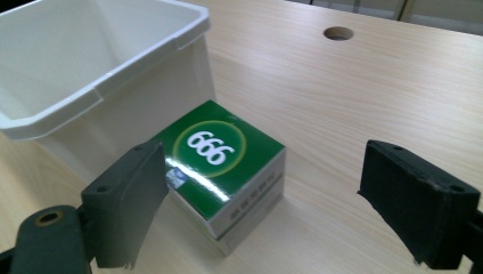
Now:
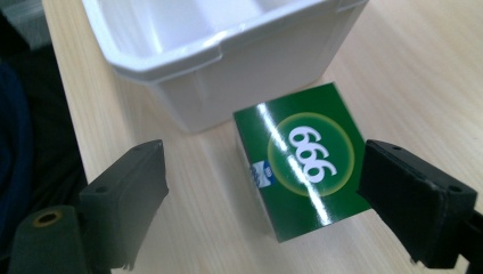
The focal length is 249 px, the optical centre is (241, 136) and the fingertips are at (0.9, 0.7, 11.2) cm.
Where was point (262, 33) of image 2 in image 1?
[129, 76]
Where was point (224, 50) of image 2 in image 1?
[103, 94]
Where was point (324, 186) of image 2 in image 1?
[228, 163]
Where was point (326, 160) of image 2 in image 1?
[223, 145]
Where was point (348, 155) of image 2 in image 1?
[239, 137]
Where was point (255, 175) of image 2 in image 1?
[169, 181]
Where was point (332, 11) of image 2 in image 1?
[176, 51]
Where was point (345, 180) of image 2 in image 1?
[242, 153]
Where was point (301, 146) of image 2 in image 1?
[199, 145]
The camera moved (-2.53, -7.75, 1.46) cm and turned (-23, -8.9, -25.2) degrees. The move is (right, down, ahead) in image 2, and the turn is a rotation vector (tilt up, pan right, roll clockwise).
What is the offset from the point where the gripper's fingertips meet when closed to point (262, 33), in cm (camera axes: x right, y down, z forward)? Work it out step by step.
Same point in image 1: (129, 76)
Lens distortion: small
Corrected for the turn = (129, 76) rotated by (23, 8.9, 25.2) degrees = (218, -84)
Parallax in y = -84 − 33 = -117 px
Pixels from centre = -84 − 136 = -220 px
Depth = (focal length × move down − pixels from centre × move ahead) / parallax = (249 × (-7.75) − (-220) × 1.46) / (-117) = (-1929.75 − (-321.2)) / (-117) = -1608.55 / (-117) = 13.7 cm
Right of the camera = (x − centre x) × depth / focal length = (262 − 241) × 13.7 / 249 = 1.2 cm
Down from the camera = (y − centre y) × depth / focal length = (33 − 136) × 13.7 / 249 = -5.7 cm
Offset = (right, down, depth) − fingertips = (1.2, -5.7, 13.7) − (0.9, 0.7, 11.2) = (0.3, -6.4, 2.5) cm
Between the fingers? no
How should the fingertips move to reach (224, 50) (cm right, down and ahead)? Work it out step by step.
Same point in image 1: (103, 94)
Lens distortion: small
Corrected for the turn = (103, 94) rotated by (23, 8.9, 25.2) degrees = (184, -71)
Parallax in y = -71 − 50 = -121 px
Pixels from centre = -71 − 136 = -207 px
Depth = (focal length × move down − pixels from centre × move ahead) / parallax = (249 × (-7.75) − (-207) × 1.46) / (-121) = (-1929.75 − (-302.22)) / (-121) = -1627.53 / (-121) = 13.5 cm
Right of the camera = (x − centre x) × depth / focal length = (224 − 241) × 13.5 / 249 = -0.9 cm
Down from the camera = (y − centre y) × depth / focal length = (50 − 136) × 13.5 / 249 = -4.7 cm
Offset = (right, down, depth) − fingertips = (-0.9, -4.7, 13.5) − (0.9, 0.7, 11.2) = (-1.8, -5.4, 2.3) cm
Between the fingers? no
